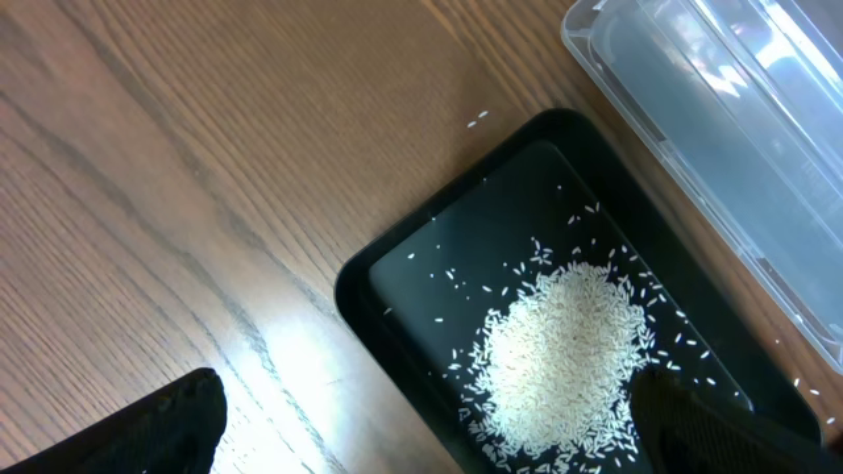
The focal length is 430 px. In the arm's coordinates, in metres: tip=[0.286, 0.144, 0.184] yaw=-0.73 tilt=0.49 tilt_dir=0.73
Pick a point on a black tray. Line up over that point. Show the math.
Black tray: at (555, 171)
Going straight down, the gripper lands at: (405, 298)
Error right in the image ≈ 0.101 m
Error up in the image ≈ 0.086 m
Image right, in the arm's axes = (cos(yaw), sin(yaw)) = (cos(-0.73), sin(-0.73)) = (0.745, -0.667)
Image up, in the arm's axes = (-sin(yaw), cos(yaw)) = (0.667, 0.745)
Move = error right × image right + error up × image up = 0.101 × (0.745, -0.667) + 0.086 × (0.667, 0.745) = (0.133, -0.003) m
Target = tip + move = (0.286, 0.144) + (0.133, -0.003) = (0.419, 0.141) m
Length of the move = √(0.133² + (-0.003)²) = 0.133 m
Lined up to begin with (within 0.02 m)? 0.133 ≥ 0.02, so no
